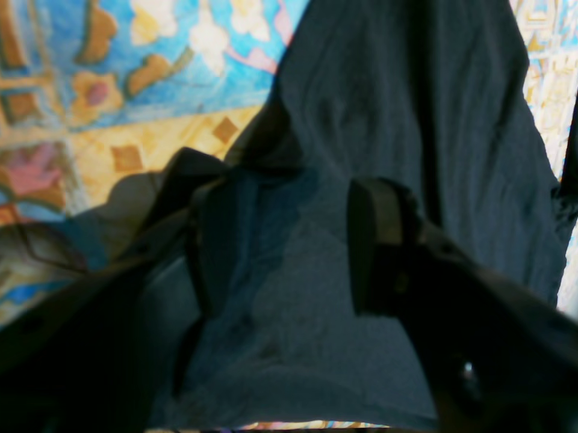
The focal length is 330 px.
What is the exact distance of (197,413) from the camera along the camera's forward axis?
133mm

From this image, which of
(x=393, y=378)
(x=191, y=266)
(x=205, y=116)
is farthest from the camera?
(x=393, y=378)

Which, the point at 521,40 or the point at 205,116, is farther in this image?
the point at 521,40

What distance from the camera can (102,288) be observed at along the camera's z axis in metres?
0.066

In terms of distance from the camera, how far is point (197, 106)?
4.31 inches

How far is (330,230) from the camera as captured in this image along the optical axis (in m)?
0.145

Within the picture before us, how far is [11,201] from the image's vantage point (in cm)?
8.9

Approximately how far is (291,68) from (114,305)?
0.335ft

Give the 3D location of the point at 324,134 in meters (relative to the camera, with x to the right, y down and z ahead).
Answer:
(0.016, -0.035, 0.141)

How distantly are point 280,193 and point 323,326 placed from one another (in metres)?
0.072

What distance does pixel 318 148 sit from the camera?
140 mm

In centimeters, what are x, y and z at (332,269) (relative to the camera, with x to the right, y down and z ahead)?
(2.1, 2.5, 15.3)

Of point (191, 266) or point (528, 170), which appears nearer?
point (191, 266)

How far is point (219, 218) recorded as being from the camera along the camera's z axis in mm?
100

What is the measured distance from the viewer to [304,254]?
0.143 m

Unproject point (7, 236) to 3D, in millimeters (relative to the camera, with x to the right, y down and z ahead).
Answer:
(-75, 5, 90)

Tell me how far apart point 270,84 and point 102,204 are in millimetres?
71

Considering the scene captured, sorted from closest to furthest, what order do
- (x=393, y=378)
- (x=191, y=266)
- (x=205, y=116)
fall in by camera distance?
(x=191, y=266)
(x=205, y=116)
(x=393, y=378)

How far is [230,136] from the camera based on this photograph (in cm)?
11.9

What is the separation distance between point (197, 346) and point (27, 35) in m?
0.107

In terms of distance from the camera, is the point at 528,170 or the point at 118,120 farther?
the point at 528,170

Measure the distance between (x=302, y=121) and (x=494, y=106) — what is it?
6.36 inches

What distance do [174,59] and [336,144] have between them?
0.073 m
